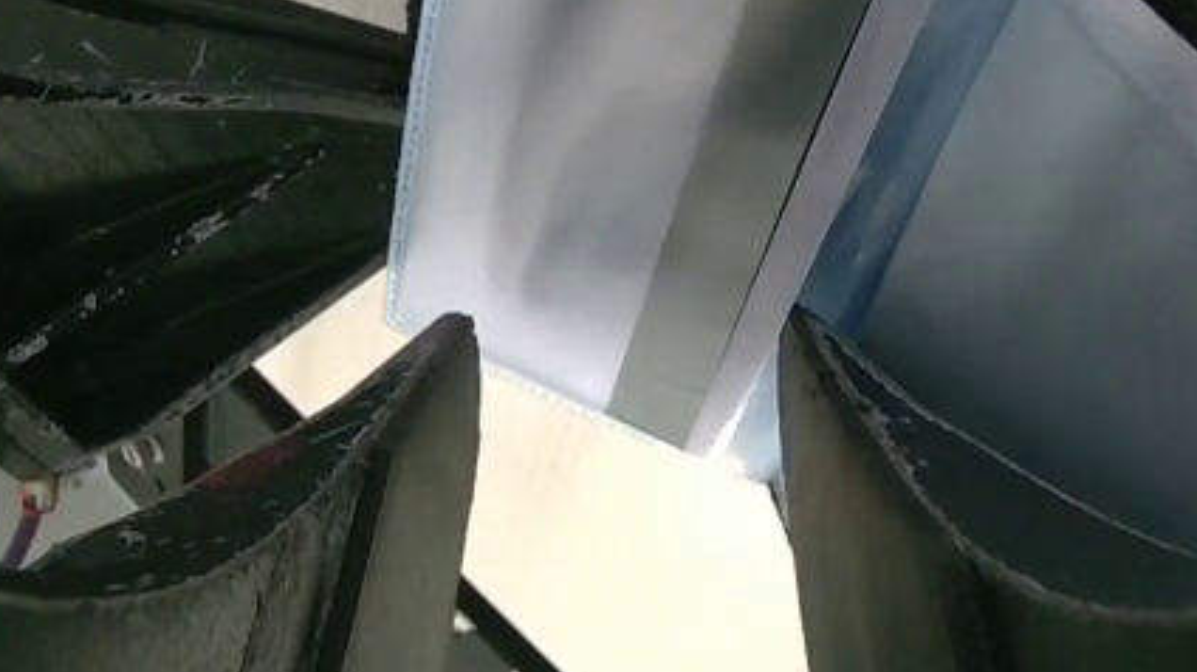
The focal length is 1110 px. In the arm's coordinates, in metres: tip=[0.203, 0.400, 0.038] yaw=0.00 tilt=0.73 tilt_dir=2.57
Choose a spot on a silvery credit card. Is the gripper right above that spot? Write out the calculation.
Silvery credit card: pixel (687, 120)
Spot straight below the gripper: (642, 325)
Gap right in the picture ≈ 0.006 m
Gap up in the picture ≈ 0.032 m
Picture right, in the arm's axes = (cos(yaw), sin(yaw)) = (cos(0.00), sin(0.00)) = (1.000, 0.000)
Picture up, in the arm's axes = (-sin(yaw), cos(yaw)) = (0.000, 1.000)
Move = gap right × picture right + gap up × picture up = 0.006 × (1.000, 0.000) + 0.032 × (0.000, 1.000) = (0.006, 0.032) m
New position = tip + move = (0.203, 0.400) + (0.006, 0.032) = (0.209, 0.432) m
Distance to move = √(0.006² + 0.032²) = 0.033 m
Lined up (within 0.02 m)? 0.033 ≥ 0.02, so no
